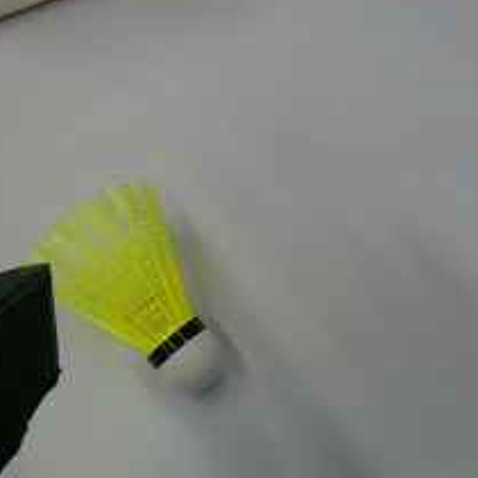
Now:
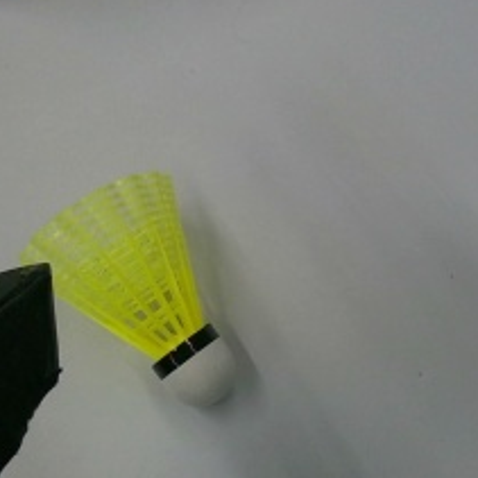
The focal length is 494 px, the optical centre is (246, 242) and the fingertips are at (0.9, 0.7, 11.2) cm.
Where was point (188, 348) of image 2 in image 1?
[179, 338]
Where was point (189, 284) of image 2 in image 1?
[177, 281]
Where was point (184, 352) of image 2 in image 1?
[176, 342]
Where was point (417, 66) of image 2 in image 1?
[374, 86]
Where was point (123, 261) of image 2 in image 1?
[117, 262]
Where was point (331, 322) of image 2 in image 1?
[309, 313]
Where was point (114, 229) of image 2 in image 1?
[108, 233]
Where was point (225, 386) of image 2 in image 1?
[214, 372]
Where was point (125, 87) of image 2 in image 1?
[107, 112]
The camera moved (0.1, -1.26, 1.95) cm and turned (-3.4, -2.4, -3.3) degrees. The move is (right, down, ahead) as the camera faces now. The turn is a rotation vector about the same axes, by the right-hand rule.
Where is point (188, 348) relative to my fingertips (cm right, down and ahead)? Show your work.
In image 1: (179, 338)
Lens distortion: small
With the camera's turn undone = (179, 338) rotated by (3.4, 2.4, 3.3) degrees = (196, 304)
Shift in y = 304 - 348 = -44 px
Pixels from centre = 304 - 242 = 62 px
Depth = (focal length · move down - pixels from centre · move ahead) / shift = (494 · (-1.26) - 62 · 1.95) / (-44) = (-622.44 - 120.9) / (-44) = -743.34 / (-44) = 16.9 cm
Right of the camera = (x - centre x) · depth / focal length = (188 - 246) · 16.9 / 494 = -2.0 cm
Down from the camera = (y - centre y) · depth / focal length = (348 - 242) · 16.9 / 494 = 3.6 cm
From the fingertips = (right, down, depth) - fingertips = (-2.0, 3.6, 16.9) - (0.9, 0.7, 11.2) = (-2.9, 2.9, 5.7) cm
Between the fingers? no
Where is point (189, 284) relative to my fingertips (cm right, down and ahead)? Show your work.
In image 1: (177, 281)
Lens distortion: small
With the camera's turn undone = (177, 281) rotated by (3.4, 2.4, 3.3) degrees = (197, 248)
Shift in y = 248 - 284 = -36 px
Pixels from centre = 248 - 242 = 6 px
Depth = (focal length · move down - pixels from centre · move ahead) / shift = (494 · (-1.26) - 6 · 1.95) / (-36) = (-622.44 - 11.7) / (-36) = -634.14 / (-36) = 17.6 cm
Right of the camera = (x - centre x) · depth / focal length = (189 - 246) · 17.6 / 494 = -2.0 cm
Down from the camera = (y - centre y) · depth / focal length = (284 - 242) · 17.6 / 494 = 1.5 cm
From the fingertips = (right, down, depth) - fingertips = (-2.0, 1.5, 17.6) - (0.9, 0.7, 11.2) = (-2.9, 0.8, 6.4) cm
Between the fingers? no
